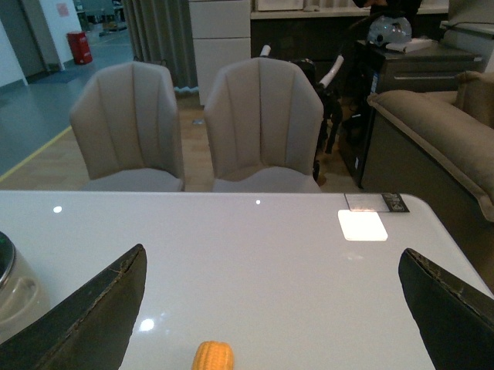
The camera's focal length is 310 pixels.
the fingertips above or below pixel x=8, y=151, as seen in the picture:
below
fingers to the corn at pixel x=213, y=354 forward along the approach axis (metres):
0.145
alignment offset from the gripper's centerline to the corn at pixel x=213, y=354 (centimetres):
left by 5.0, down by 29.3
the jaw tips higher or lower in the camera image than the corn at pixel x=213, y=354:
higher
